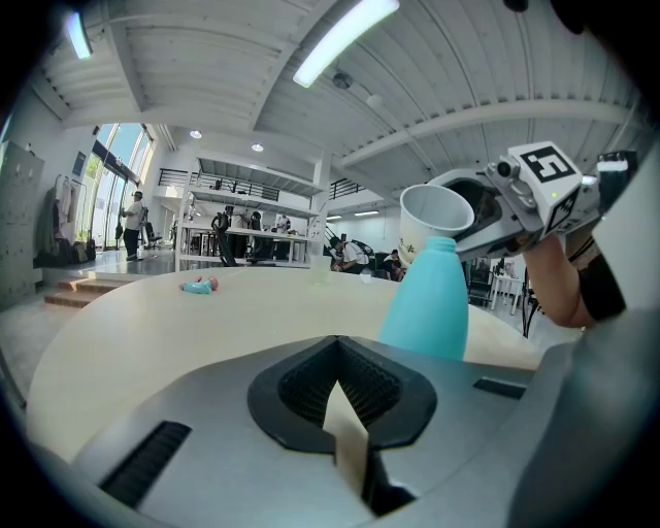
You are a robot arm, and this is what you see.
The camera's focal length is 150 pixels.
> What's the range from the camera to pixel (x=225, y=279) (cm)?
43.7 cm
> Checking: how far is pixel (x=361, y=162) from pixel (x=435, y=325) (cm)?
382.3 cm
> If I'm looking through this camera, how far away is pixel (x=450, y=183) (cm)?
16.2 cm
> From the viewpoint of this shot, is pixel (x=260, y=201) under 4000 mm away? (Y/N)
Y
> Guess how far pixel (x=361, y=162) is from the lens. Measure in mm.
3112 mm
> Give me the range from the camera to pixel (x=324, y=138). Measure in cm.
244.1 cm
